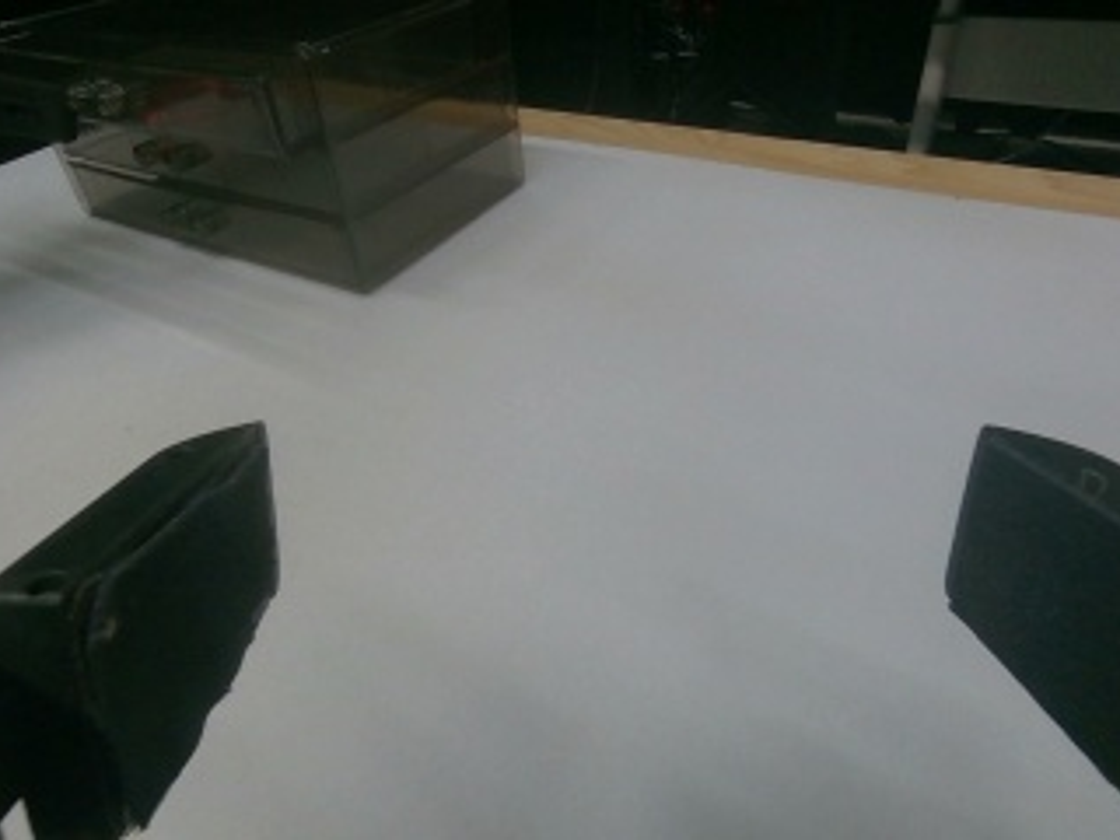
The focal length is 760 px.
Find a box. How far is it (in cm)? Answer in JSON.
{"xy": [295, 141], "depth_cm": 31.0}
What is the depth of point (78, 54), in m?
0.397
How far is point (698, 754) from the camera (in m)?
0.172
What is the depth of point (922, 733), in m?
0.171
